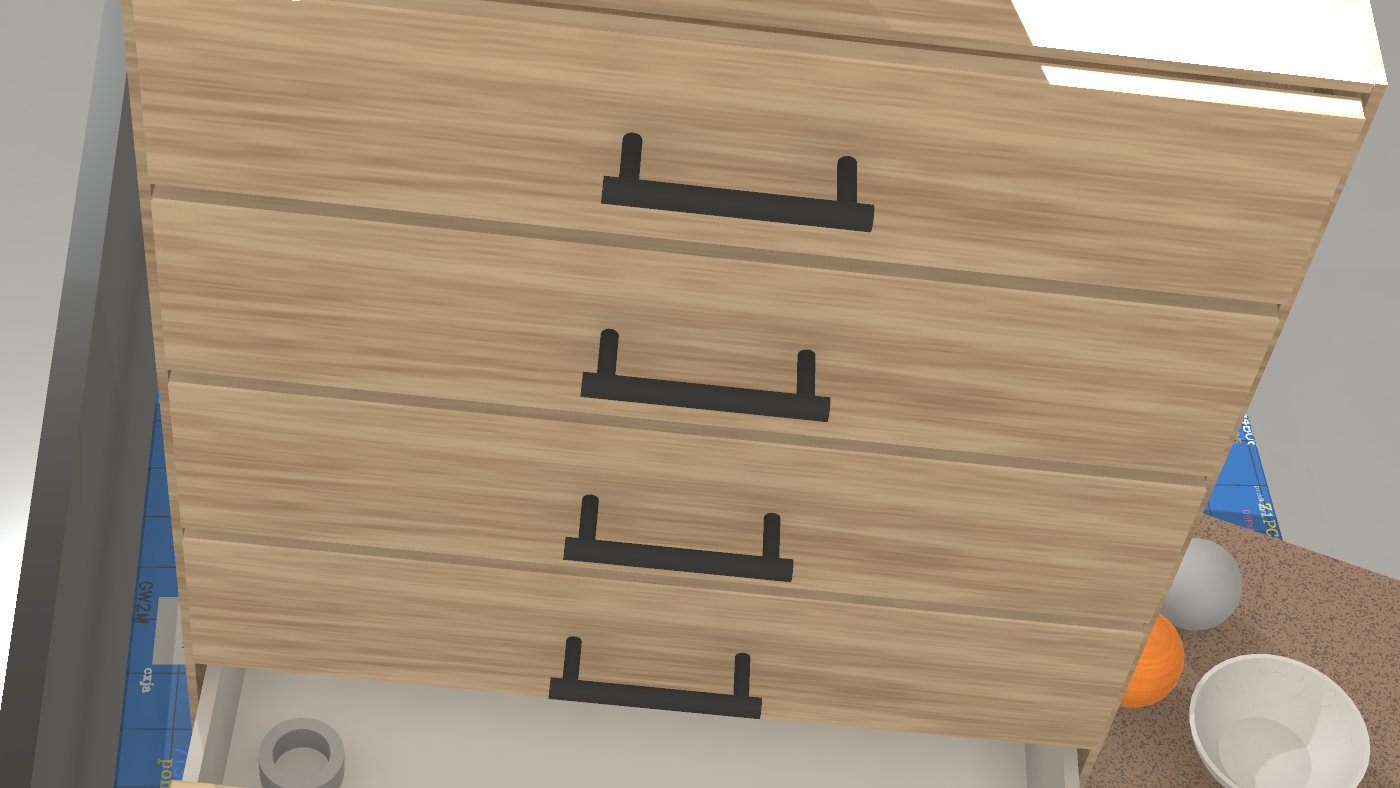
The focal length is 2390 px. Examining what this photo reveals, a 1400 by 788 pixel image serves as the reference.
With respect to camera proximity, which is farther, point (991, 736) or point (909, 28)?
point (991, 736)

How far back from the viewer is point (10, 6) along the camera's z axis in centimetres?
270.2

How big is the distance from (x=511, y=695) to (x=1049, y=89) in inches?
23.75

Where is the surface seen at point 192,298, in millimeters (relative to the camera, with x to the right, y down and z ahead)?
(-220, -41, 1035)

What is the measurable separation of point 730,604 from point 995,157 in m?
0.324

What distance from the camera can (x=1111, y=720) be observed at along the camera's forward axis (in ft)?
4.166

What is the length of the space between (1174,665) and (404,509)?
511mm

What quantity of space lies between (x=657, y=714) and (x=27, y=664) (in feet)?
1.197

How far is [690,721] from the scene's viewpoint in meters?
1.392

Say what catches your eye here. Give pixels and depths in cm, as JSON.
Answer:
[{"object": "ball", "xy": [1203, 587], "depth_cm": 144.4}]

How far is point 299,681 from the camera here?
4.533 feet

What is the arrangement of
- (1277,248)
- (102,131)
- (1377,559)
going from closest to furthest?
1. (1277,248)
2. (102,131)
3. (1377,559)

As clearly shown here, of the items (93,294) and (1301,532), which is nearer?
(93,294)

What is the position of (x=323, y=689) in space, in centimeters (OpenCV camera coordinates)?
(-21.7, 17.0, 138.0)

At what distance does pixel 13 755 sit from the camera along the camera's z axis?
46.78 inches

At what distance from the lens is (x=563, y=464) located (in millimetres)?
1109

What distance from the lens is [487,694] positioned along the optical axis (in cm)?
139.0

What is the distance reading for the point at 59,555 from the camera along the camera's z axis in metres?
1.269
